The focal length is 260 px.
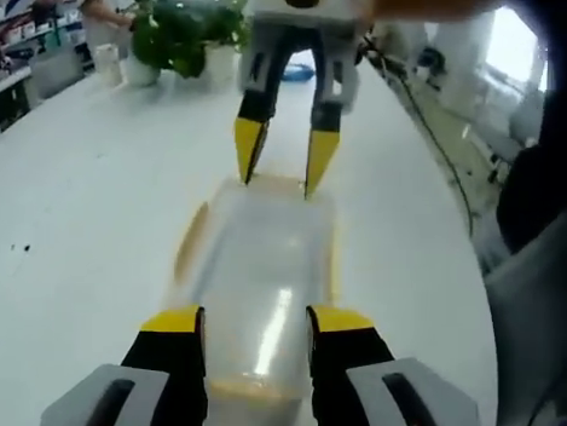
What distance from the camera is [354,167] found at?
1.270ft

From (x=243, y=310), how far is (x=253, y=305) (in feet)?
0.033

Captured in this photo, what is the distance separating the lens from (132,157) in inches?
13.88

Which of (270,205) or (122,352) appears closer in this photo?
(122,352)

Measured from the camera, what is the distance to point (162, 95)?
0.541 m

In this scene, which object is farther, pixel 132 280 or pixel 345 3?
pixel 132 280

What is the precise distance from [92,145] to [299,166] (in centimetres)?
38.1

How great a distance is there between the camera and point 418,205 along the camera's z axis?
13.37 inches

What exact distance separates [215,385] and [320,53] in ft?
0.890

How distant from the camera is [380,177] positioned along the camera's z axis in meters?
0.377

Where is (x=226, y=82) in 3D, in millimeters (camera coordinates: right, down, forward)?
(-145, -341, 601)

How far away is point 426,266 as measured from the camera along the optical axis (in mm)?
267

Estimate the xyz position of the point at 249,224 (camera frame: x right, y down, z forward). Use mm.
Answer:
(-38, 13, 287)

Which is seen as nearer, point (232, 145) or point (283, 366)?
point (283, 366)

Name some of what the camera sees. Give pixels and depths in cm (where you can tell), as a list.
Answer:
- round white table (67,211): 25.9 cm
- cable (435,139)
- white cup (108,59): 53.8 cm
- long clear plastic food container (260,266)

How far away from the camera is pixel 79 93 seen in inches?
22.66

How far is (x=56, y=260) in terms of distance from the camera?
0.207 m

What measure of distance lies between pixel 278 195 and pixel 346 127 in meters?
0.252
